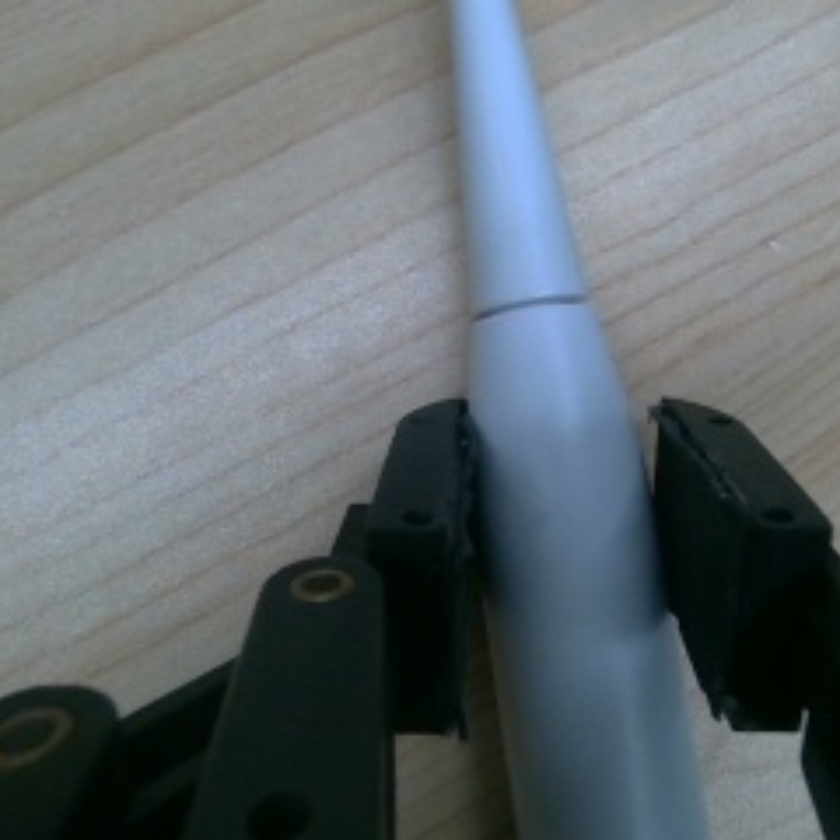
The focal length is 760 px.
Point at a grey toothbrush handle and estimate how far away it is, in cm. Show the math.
Location: (565, 579)
Opposite edges: (478, 435), (626, 412)
Apparent size = √((626 − 478)² + (435 − 412)²) = 150 px
Actual size ≈ 1.8 cm
Depth = focal length × actual size ÷ apparent size = 760 × 1.8 ÷ 150 = 9.1 cm
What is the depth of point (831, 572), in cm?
7.1
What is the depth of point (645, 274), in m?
0.116
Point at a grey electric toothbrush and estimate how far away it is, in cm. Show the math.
Location: (551, 474)
Opposite edges: (478, 435), (626, 412)
Apparent size = √((626 − 478)² + (435 − 412)²) = 150 px
Actual size ≈ 1.8 cm
Depth = focal length × actual size ÷ apparent size = 760 × 1.8 ÷ 150 = 9.1 cm
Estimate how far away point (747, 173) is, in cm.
11.7
